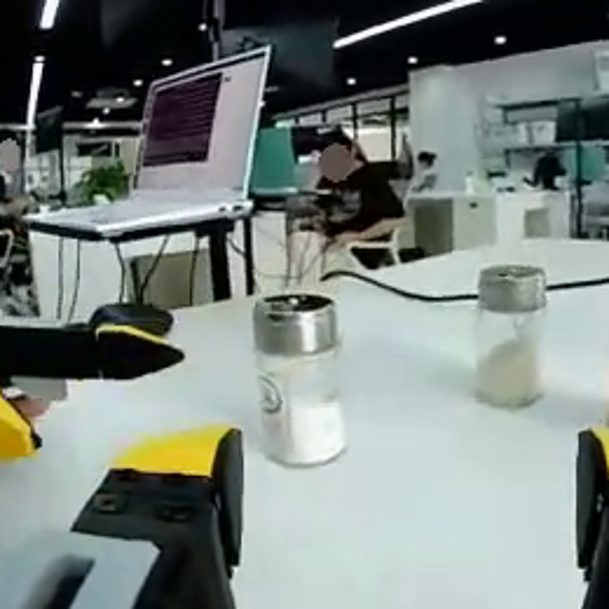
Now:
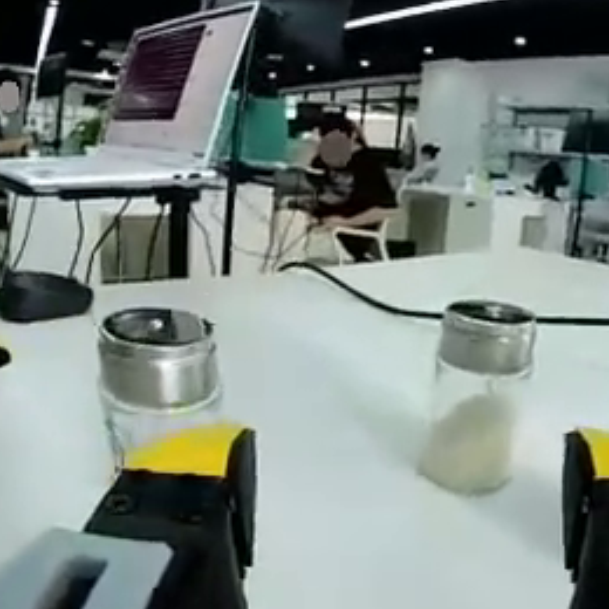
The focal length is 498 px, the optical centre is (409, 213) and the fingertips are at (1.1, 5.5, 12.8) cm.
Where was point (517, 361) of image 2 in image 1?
[536, 301]
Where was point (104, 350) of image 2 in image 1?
[261, 321]
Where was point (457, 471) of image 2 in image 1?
[502, 393]
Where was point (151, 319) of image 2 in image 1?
[288, 299]
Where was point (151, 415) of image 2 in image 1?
[298, 363]
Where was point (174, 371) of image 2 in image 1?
[312, 328]
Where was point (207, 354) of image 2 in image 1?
[330, 316]
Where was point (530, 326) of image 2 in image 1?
[542, 279]
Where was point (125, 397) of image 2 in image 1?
[278, 352]
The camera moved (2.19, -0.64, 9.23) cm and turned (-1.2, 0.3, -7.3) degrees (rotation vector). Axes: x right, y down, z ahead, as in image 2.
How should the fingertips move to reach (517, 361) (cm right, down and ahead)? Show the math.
Match in image 1: (536, 301)
Lens distortion: small
Corrected for the turn = (536, 301) rotated by (1.2, -0.3, 7.3) degrees = (521, 305)
Shift in y = 305 − 361 = -56 px
Pixels from centre = 305 − 213 = 92 px
Depth = (focal length × move down − pixels from centre × move ahead) / shift = (498 × (-0.64) − 92 × 9.23) / (-56) = (-318.72 − 849.16) / (-56) = -1167.88 / (-56) = 20.9 cm
Right of the camera ≈ 4.8 cm
Down from the camera ≈ 6.6 cm
From the fingertips = (right, down, depth) − fingertips = (4.8, 6.6, 20.9) − (1.1, 5.5, 12.8) = (3.7, 1.1, 8.1) cm
Between the fingers? no
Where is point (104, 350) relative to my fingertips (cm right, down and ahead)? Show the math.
Match in image 1: (261, 321)
Lens distortion: too large to triangulate
Estimated depth ≈ 14.0 cm
Right of the camera ≈ -10.3 cm
Down from the camera ≈ 4.6 cm
From the fingertips = (right, down, depth) − fingertips = (-10.3, 4.6, 14.0) − (1.1, 5.5, 12.8) = (-11.4, -0.9, 1.2) cm
Between the fingers? no
